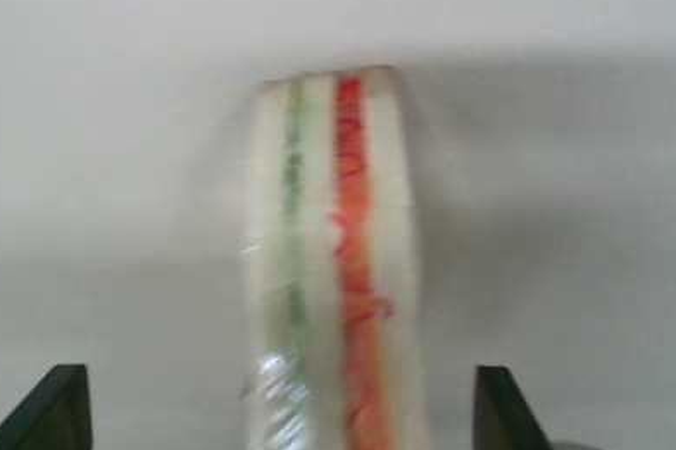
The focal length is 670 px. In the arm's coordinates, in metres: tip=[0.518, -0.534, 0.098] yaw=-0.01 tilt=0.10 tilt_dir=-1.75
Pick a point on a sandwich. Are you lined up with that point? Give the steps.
Sandwich: at (338, 307)
Where the gripper would land: (293, 338)
Offset right in the picture ≈ 0.013 m
Offset up in the picture ≈ 0.008 m
Picture right, in the arm's axes = (cos(yaw), sin(yaw)) = (cos(-0.01), sin(-0.01)) = (1.000, -0.010)
Picture up, in the arm's axes = (-sin(yaw), cos(yaw)) = (0.010, 1.000)
Move = offset right × picture right + offset up × picture up = 0.013 × (1.000, -0.010) + 0.008 × (0.010, 1.000) = (0.013, 0.008) m
Goal = tip + move = (0.518, -0.534) + (0.013, 0.008) = (0.531, -0.526) m
Length of the move = √(0.013² + 0.008²) = 0.015 m
Lined up (within 0.02 m)? 0.015 < 0.02, so yes
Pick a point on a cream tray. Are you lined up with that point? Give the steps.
Cream tray: at (40, 83)
Where the gripper would land: (293, 338)
Offset right in the picture ≈ -0.096 m
Offset up in the picture ≈ 0.058 m
Picture right, in the arm's axes = (cos(yaw), sin(yaw)) = (cos(-0.01), sin(-0.01)) = (1.000, -0.010)
Picture up, in the arm's axes = (-sin(yaw), cos(yaw)) = (0.010, 1.000)
Move = offset right × picture right + offset up × picture up = -0.096 × (1.000, -0.010) + 0.058 × (0.010, 1.000) = (-0.095, 0.059) m
Goal = tip + move = (0.518, -0.534) + (-0.095, 0.059) = (0.423, -0.475) m
Length of the move = √((-0.095)² + 0.059²) = 0.112 m
Lined up (within 0.02 m)? 0.112 ≥ 0.02, so no
